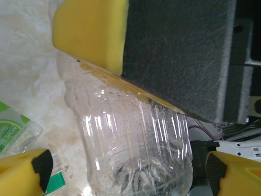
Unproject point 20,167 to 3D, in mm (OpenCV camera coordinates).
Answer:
(-47, 29, 69)

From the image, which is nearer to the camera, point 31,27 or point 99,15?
point 99,15

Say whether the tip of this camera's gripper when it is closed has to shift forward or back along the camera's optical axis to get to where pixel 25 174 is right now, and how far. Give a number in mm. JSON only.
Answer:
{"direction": "back", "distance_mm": 22}

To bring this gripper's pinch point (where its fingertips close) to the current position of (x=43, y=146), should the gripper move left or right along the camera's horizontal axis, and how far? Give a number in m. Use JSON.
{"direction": "left", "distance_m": 0.143}

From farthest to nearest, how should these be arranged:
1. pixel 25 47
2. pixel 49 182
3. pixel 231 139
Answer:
pixel 231 139, pixel 25 47, pixel 49 182

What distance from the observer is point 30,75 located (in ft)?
1.01

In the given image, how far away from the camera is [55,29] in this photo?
62 mm

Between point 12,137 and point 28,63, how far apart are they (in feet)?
0.57

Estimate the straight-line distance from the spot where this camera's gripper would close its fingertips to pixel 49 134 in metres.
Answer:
0.24

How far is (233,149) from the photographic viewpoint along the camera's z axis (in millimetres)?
310

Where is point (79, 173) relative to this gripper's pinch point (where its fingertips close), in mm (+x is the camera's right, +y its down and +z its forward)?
(-87, 100, 193)

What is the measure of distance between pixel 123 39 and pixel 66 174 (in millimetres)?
290

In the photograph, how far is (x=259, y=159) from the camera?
0.29m

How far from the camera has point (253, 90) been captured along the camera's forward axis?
0.252ft

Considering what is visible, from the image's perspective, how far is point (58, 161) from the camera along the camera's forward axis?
0.778 feet

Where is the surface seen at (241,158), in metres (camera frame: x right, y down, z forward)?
(0.059, 0.030, 0.082)

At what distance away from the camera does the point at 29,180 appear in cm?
7.4

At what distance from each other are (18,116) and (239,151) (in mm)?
383

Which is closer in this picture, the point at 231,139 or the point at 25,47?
the point at 25,47

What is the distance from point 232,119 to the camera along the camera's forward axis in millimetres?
53

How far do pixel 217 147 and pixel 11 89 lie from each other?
0.40 m

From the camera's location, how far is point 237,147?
30.9cm

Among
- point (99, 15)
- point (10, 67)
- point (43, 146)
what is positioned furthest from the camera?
point (10, 67)

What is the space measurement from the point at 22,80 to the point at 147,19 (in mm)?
322

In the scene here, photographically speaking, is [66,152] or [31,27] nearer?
[66,152]

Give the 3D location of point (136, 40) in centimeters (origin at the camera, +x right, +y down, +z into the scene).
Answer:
(0.3, -1.7, 4.5)
